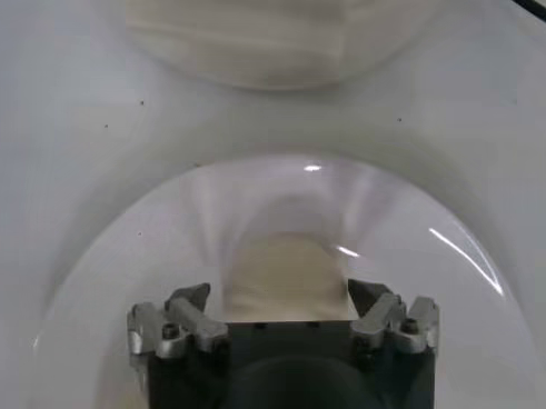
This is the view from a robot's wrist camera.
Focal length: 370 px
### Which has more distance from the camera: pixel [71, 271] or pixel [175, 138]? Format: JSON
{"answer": "pixel [175, 138]"}

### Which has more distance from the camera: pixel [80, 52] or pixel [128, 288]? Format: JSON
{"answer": "pixel [80, 52]"}

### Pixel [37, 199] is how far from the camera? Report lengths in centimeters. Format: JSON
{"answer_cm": 25.3}

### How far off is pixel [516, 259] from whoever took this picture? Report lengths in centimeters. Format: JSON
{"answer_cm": 26.9}

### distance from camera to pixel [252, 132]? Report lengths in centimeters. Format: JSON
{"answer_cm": 27.0}

